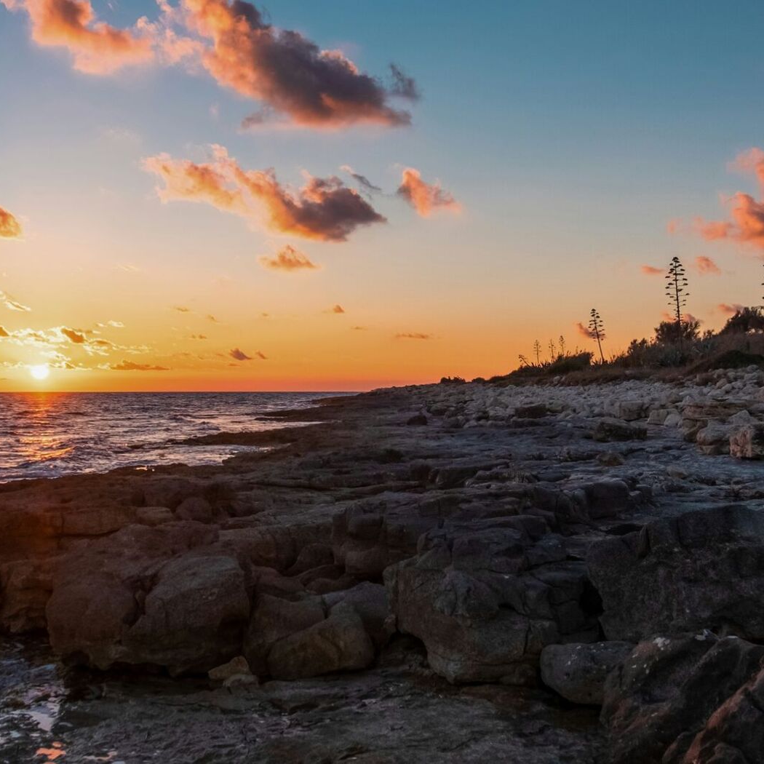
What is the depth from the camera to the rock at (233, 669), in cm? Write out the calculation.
Edge pixels: (207, 675), (256, 675)
True size across the view ≈ 39.4 cm
Size in pixels = 256 - 207 = 49 px
Focal length ≈ 750 px
Distance from the camera = focal length * true size / size in pixels = 750 * 39.4 / 49 = 603.1 cm
